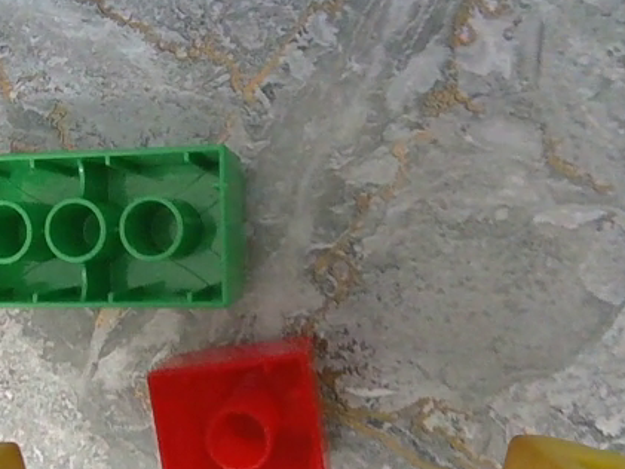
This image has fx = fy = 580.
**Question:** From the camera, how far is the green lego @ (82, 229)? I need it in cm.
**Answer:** 12.3cm

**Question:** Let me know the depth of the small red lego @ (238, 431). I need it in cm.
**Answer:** 11.5cm

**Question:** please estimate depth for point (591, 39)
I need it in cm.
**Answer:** 13.0cm

